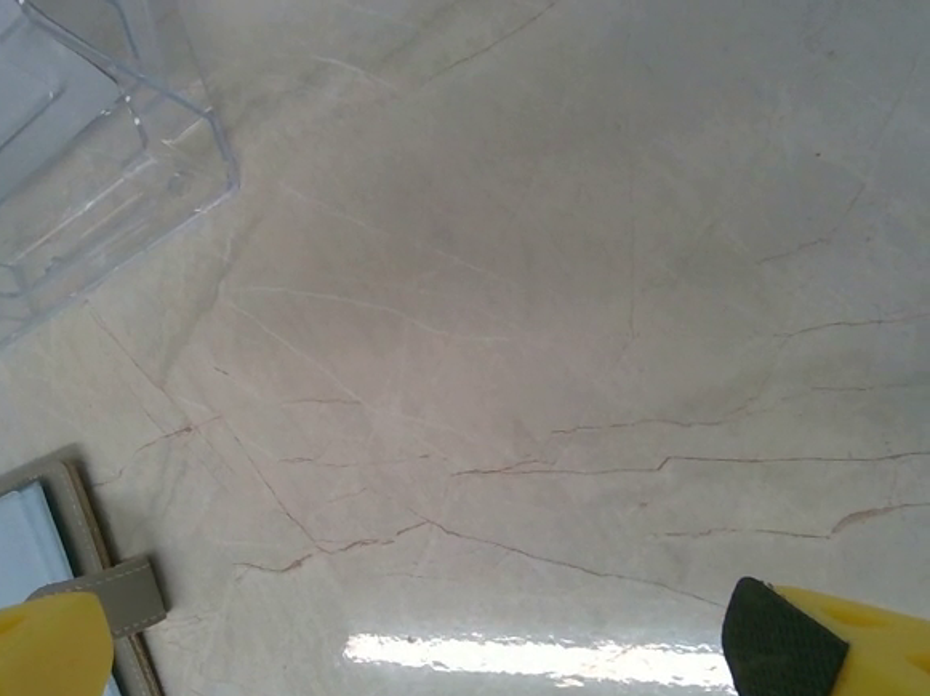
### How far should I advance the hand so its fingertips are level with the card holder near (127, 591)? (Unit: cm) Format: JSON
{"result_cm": 8.1}

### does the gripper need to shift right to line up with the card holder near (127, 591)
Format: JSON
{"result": false}

